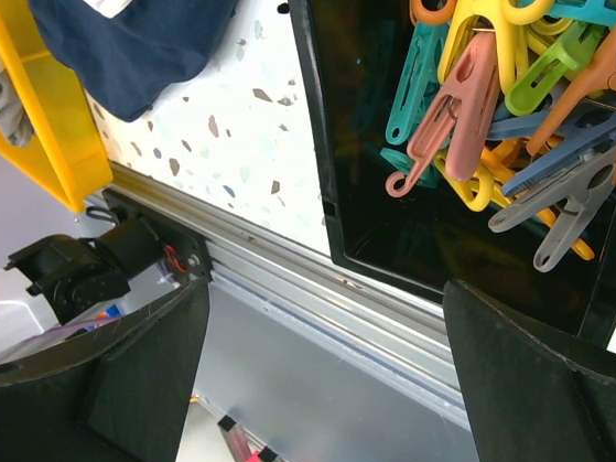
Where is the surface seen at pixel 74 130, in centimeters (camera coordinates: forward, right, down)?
(48.3, -25.4, -10.9)

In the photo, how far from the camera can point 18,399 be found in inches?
2.34

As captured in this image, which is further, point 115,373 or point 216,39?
point 216,39

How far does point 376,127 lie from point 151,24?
0.159m

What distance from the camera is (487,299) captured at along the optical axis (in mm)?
115

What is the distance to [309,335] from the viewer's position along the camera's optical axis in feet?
1.459

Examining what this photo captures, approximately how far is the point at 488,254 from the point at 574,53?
0.094m

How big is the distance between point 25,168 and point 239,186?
368 mm

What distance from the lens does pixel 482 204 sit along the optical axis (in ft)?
0.566

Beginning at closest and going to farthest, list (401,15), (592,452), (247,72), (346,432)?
1. (592,452)
2. (401,15)
3. (247,72)
4. (346,432)

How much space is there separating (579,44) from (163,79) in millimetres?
275

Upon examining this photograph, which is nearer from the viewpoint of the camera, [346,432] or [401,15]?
[401,15]

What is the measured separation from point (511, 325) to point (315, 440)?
0.587 m

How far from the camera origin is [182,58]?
29.6 cm

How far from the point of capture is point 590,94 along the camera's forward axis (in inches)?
5.55

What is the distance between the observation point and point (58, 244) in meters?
0.472

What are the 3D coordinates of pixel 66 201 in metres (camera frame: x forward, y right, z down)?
(0.534, -0.291, -0.036)

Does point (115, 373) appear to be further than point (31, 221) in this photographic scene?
No

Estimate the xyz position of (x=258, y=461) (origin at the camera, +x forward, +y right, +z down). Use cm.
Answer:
(81.3, -9.3, 43.5)

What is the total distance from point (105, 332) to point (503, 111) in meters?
0.157

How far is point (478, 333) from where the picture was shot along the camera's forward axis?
11.1cm

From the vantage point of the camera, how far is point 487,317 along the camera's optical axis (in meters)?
0.105

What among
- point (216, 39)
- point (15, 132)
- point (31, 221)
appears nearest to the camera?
point (216, 39)
